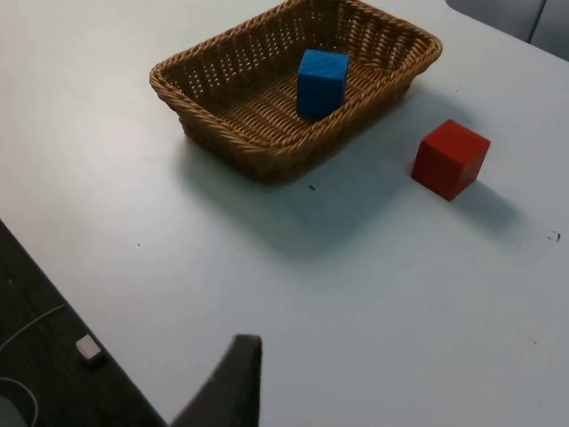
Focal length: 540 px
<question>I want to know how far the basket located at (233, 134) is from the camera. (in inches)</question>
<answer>The depth is 19 in.</answer>
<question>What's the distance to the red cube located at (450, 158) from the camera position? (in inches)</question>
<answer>20 in, roughly.</answer>
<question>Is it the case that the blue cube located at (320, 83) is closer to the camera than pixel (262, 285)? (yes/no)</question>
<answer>No.</answer>
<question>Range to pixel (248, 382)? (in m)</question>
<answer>That's 0.09 m.</answer>
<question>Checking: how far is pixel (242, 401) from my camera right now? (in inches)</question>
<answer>3 in or so.</answer>
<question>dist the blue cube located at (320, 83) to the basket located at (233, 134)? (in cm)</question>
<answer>It's about 13 cm.</answer>
